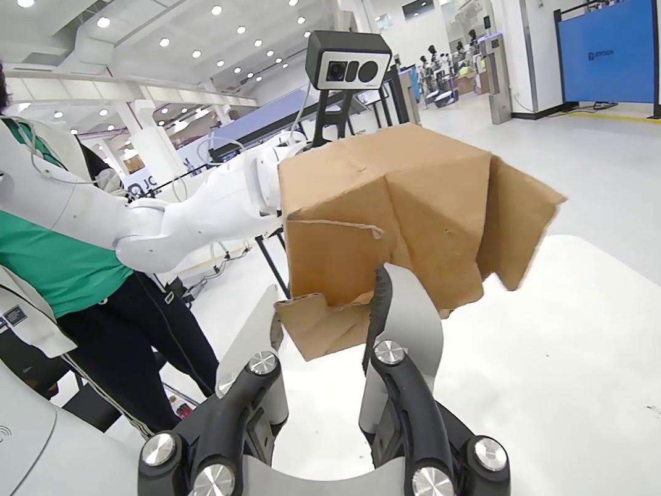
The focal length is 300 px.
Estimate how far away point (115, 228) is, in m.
0.46
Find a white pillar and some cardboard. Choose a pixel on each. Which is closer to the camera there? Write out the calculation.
White pillar: at (158, 154), depth ≈ 474.5 cm
Cardboard: at (408, 195), depth ≈ 12.4 cm
Comparison: 12.4 < 474.5
Closer: cardboard
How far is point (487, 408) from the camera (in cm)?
34.0
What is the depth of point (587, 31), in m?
2.65
